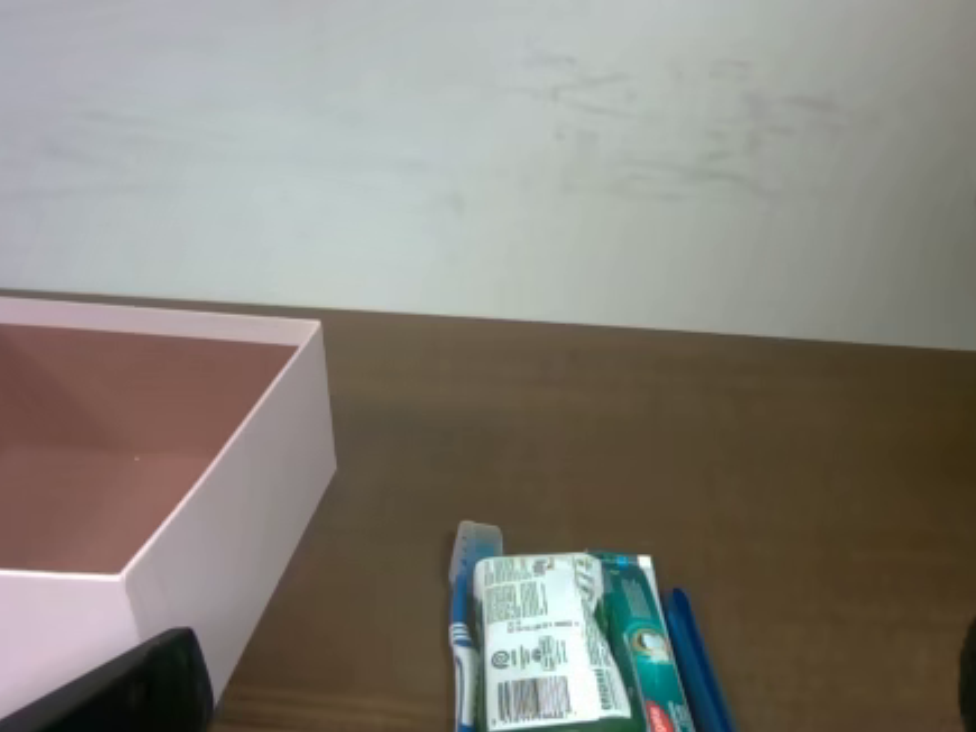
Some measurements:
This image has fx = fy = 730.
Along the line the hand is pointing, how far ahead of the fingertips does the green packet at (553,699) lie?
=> 118 mm
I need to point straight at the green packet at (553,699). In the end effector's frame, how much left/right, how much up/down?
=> left 3 mm / down 131 mm
